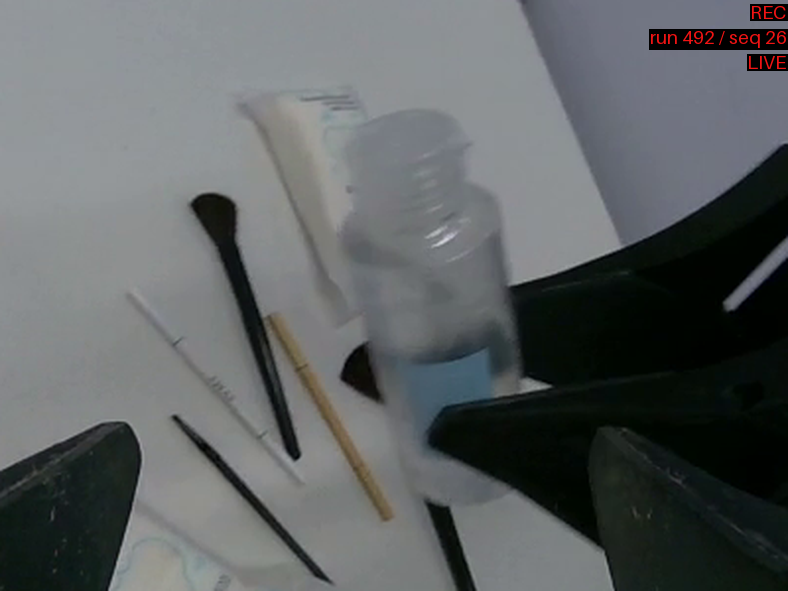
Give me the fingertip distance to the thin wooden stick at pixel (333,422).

The thin wooden stick at pixel (333,422) is 0.345 m away.

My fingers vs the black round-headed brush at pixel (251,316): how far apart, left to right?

It's 0.083 m to the left.

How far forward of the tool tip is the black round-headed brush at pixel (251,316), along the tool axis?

Roughly 0.238 m ahead of the tips.

